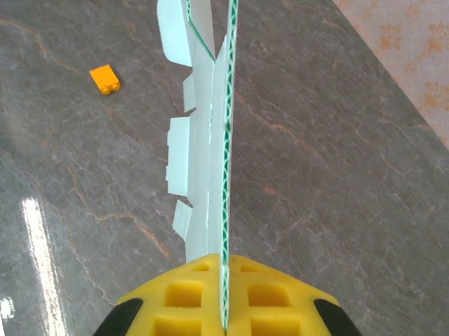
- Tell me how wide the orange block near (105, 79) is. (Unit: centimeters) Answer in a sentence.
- The physical width of the orange block near (105, 79) comes out to 3.4 cm.
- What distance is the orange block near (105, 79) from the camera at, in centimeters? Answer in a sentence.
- Along the camera's viewing axis, the orange block near (105, 79) is 42.4 cm out.
